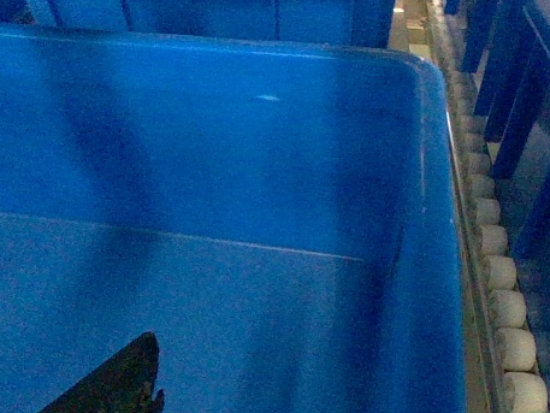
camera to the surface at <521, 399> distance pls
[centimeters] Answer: Around 29.8 cm.
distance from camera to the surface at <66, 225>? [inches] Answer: Around 15.8 in.
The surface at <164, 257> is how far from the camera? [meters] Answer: Around 0.370 m.
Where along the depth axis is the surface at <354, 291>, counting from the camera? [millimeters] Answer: Around 330 mm.
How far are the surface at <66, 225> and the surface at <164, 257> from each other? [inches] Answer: Around 3.6 in.
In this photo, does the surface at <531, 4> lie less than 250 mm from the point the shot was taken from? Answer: Nope.
